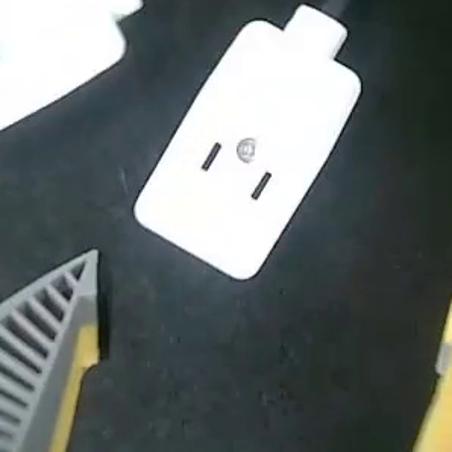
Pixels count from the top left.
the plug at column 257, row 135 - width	2.9 cm
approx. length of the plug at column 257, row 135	5.5 cm
